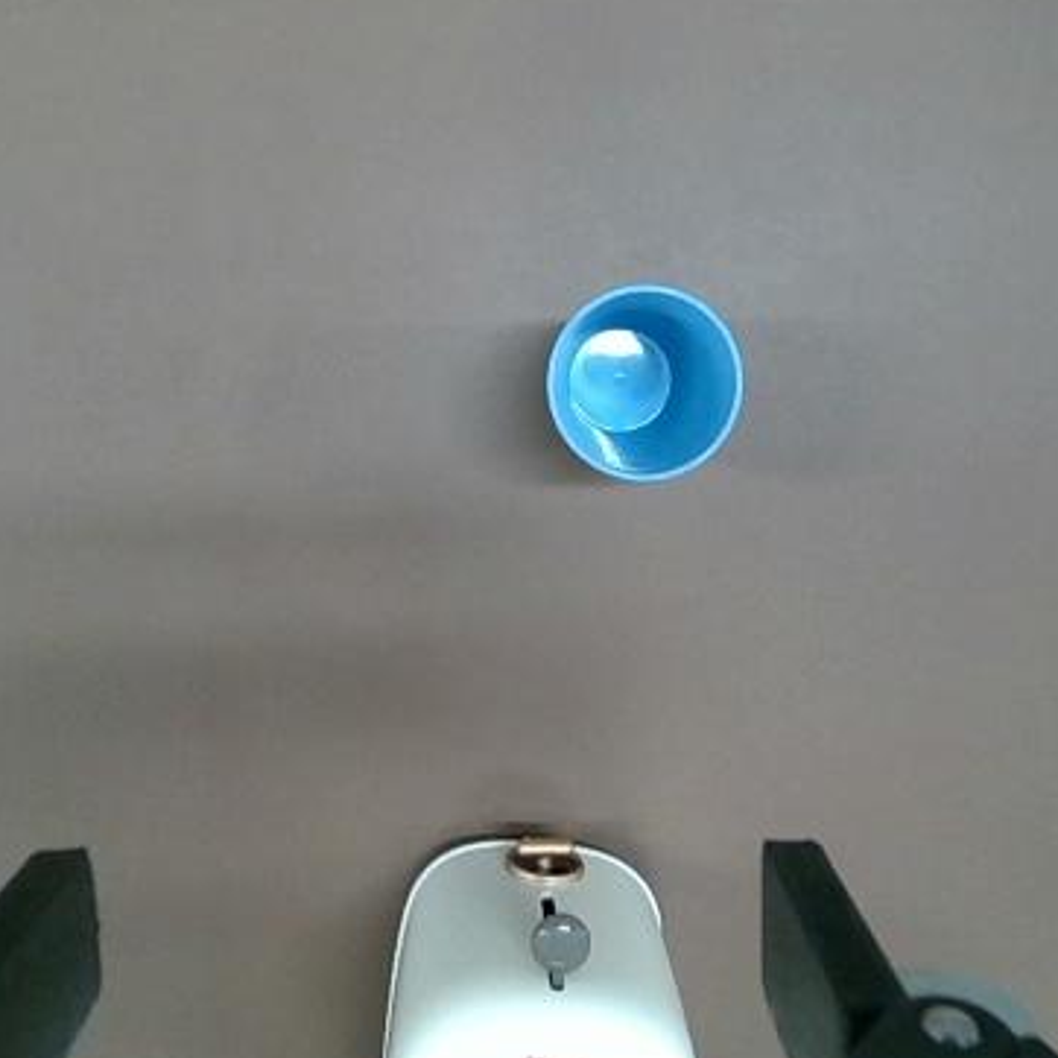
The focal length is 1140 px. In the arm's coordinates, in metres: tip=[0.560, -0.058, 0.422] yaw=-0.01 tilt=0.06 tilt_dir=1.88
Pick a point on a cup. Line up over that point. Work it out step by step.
Cup: pixel (644, 366)
Spot straight below the gripper: (491, 517)
Gap right in the picture ≈ 0.078 m
Gap up in the picture ≈ 0.077 m
Picture right, in the arm's axes = (cos(yaw), sin(yaw)) = (cos(-0.01), sin(-0.01)) = (1.000, -0.010)
Picture up, in the arm's axes = (-sin(yaw), cos(yaw)) = (0.010, 1.000)
Move = gap right × picture right + gap up × picture up = 0.078 × (1.000, -0.010) + 0.077 × (0.010, 1.000) = (0.079, 0.076) m
Target = tip + move = (0.560, -0.058) + (0.079, 0.076) = (0.639, 0.018) m
Distance to move = √(0.079² + 0.076²) = 0.110 m
Lined up before the move (within 0.02 m)? 0.110 ≥ 0.02, so no
